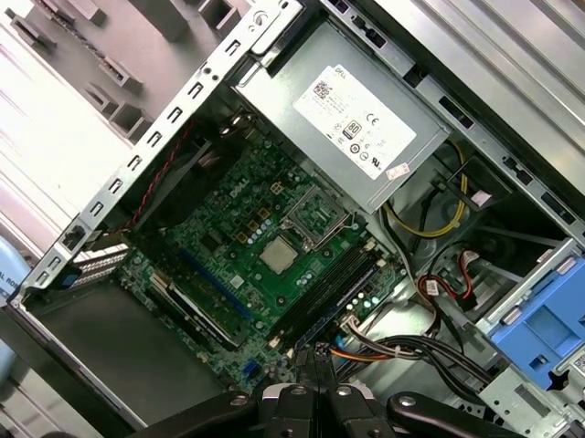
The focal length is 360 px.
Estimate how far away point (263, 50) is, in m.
0.242
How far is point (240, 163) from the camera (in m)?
0.405
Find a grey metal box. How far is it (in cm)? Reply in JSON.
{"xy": [275, 95], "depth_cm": 25.4}
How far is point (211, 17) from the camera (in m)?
0.374
